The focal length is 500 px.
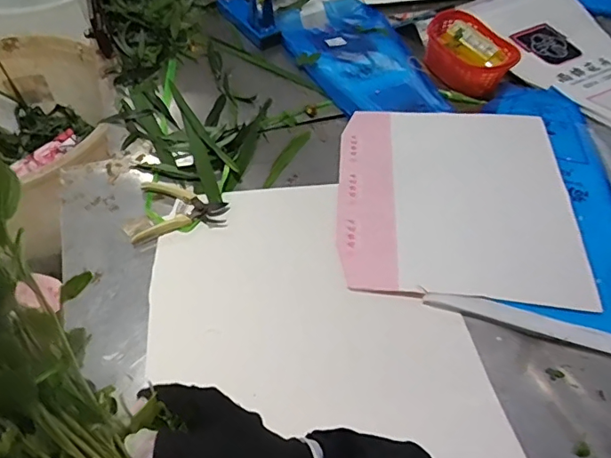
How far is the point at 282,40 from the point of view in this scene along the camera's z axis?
1.200m

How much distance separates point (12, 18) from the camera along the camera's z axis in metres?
2.077

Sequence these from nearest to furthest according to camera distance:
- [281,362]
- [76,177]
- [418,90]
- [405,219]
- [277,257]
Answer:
[281,362], [277,257], [76,177], [405,219], [418,90]

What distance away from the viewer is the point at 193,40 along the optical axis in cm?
121.3

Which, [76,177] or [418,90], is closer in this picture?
[76,177]

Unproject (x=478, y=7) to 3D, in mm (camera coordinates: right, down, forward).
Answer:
(466, -601, 1379)

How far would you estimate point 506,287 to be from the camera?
98.4cm

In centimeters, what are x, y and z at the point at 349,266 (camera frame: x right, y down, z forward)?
(6.9, 6.0, 80.9)

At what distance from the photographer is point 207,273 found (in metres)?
0.799

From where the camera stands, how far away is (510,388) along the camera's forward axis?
0.715 meters

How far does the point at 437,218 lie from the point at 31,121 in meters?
1.507

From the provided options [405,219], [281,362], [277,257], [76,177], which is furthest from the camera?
[405,219]

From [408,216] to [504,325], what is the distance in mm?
321

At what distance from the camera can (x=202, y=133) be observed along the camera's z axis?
3.255 ft

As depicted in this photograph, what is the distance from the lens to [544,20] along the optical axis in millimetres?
1384

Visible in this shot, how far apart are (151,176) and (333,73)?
49.5 cm

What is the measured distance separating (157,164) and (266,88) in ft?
1.068

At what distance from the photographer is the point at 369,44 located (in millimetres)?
1234

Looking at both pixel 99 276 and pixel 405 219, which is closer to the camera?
pixel 99 276

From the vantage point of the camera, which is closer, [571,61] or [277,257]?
[277,257]

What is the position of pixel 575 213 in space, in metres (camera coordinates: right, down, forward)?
(0.480, -0.027, 0.912)

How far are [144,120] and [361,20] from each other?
637 mm

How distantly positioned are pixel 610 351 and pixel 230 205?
63.1 cm
